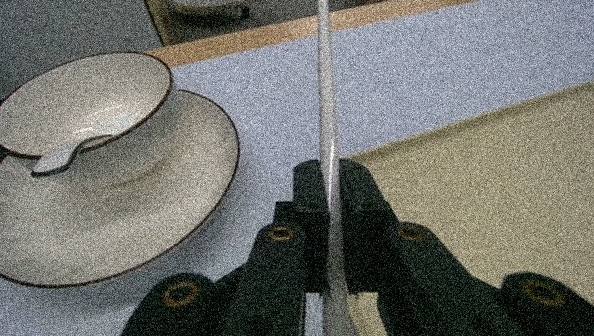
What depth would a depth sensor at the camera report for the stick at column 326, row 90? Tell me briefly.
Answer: About 0.140 meters from the camera.
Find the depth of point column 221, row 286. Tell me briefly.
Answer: It's about 0.064 meters away.
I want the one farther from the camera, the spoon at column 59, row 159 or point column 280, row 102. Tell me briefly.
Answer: Point column 280, row 102, I'd say.
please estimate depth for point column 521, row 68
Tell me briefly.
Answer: The depth is 0.330 meters.
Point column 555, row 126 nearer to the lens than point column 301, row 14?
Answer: Yes.
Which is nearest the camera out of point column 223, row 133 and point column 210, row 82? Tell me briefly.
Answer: Point column 223, row 133, it seems.
